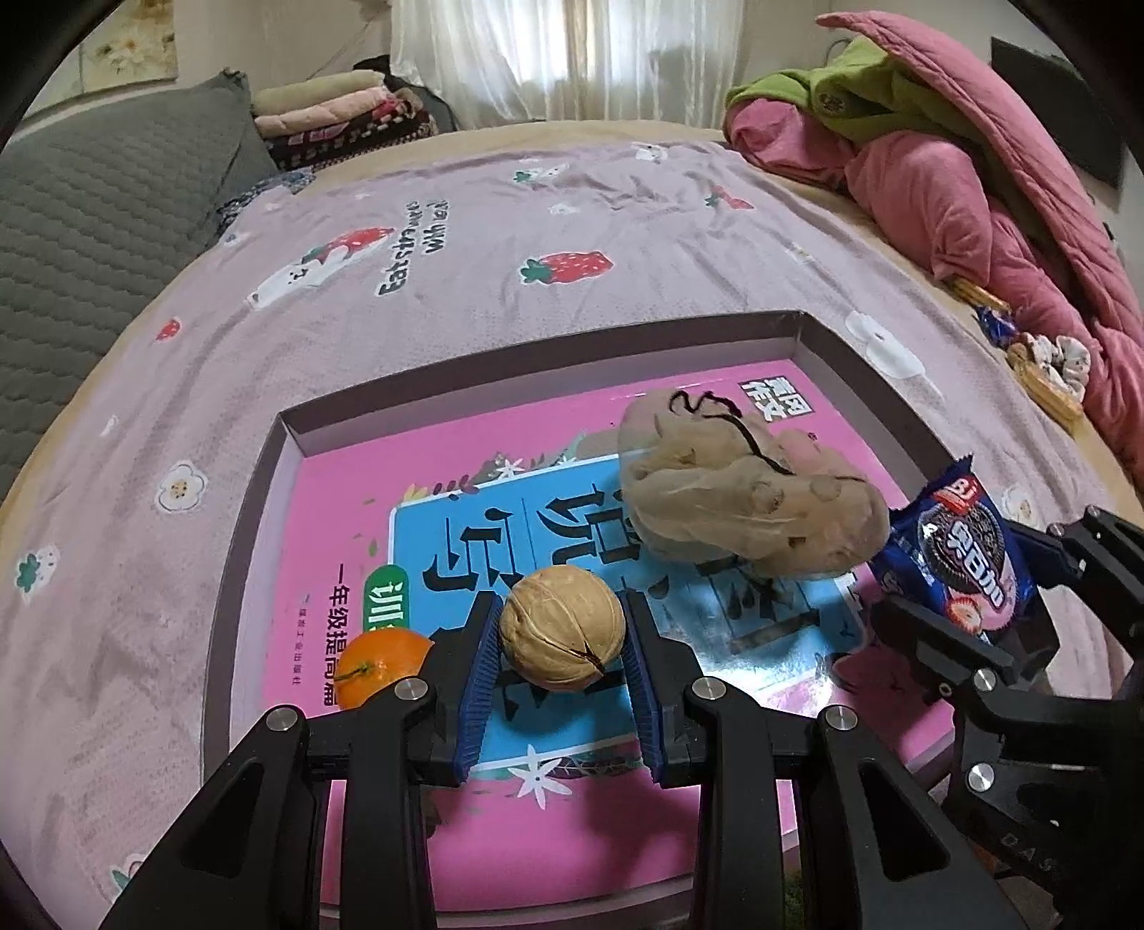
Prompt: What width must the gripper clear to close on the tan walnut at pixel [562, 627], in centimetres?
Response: about 3.1 cm

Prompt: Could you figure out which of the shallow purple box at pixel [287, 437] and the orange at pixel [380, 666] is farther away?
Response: the shallow purple box

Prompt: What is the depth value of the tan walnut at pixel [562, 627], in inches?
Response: about 4.0 in

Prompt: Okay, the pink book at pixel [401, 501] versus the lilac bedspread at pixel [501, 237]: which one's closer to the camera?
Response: the pink book

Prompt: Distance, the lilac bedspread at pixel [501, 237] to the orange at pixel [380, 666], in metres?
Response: about 0.384 m

